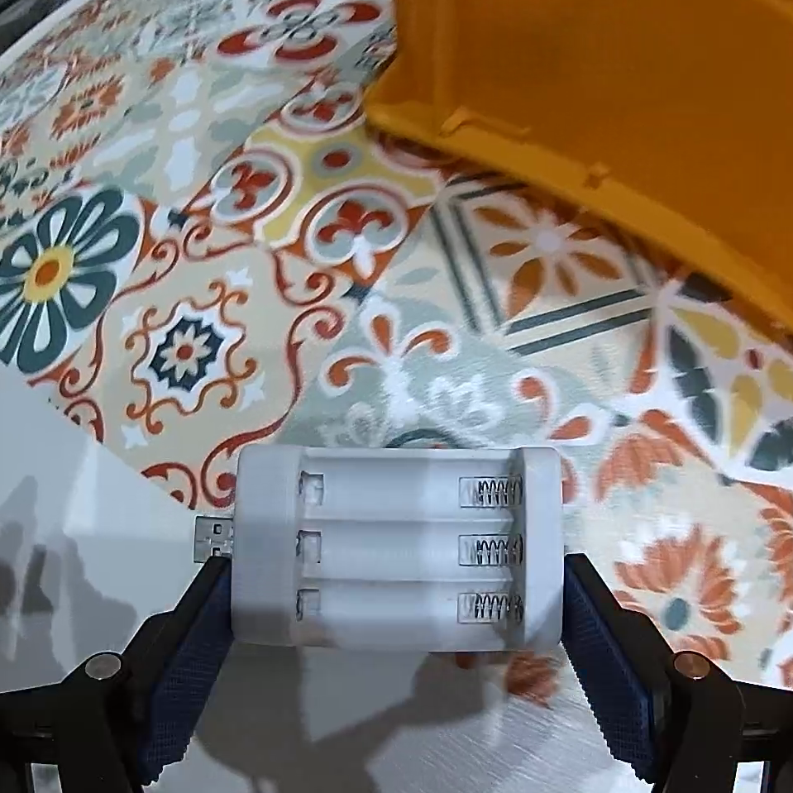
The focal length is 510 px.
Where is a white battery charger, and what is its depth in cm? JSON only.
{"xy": [396, 556], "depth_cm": 10.9}
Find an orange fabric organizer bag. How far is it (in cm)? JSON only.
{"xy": [704, 101], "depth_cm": 10.6}
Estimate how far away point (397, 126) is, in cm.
17.1
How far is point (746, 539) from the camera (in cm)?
13.9
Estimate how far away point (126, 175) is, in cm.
19.2
